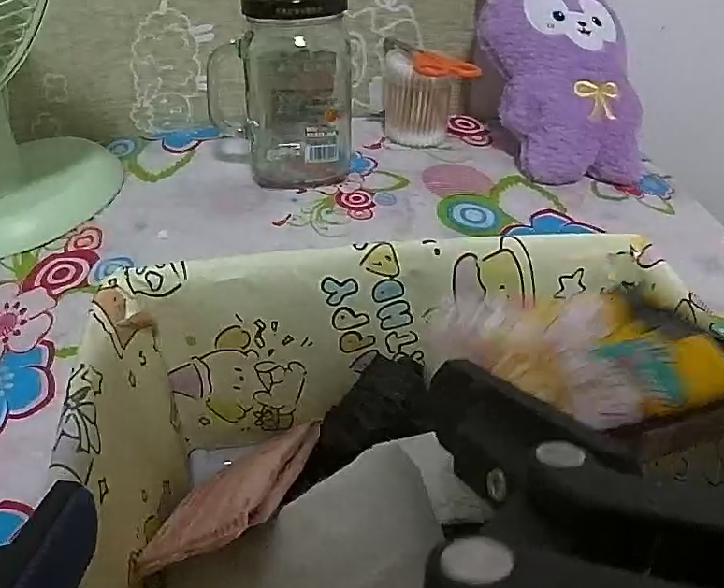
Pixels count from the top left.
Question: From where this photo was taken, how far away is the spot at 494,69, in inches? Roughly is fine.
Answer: Its depth is about 19 inches.

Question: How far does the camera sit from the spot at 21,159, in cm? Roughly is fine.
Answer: 42 centimetres or so.

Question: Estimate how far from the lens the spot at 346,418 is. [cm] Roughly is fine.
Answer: I'd estimate 19 centimetres.

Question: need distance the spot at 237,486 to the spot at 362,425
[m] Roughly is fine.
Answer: About 0.05 metres.

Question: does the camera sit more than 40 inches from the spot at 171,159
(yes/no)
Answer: no

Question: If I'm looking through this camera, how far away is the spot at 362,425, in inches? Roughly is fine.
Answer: Somewhere near 7 inches.

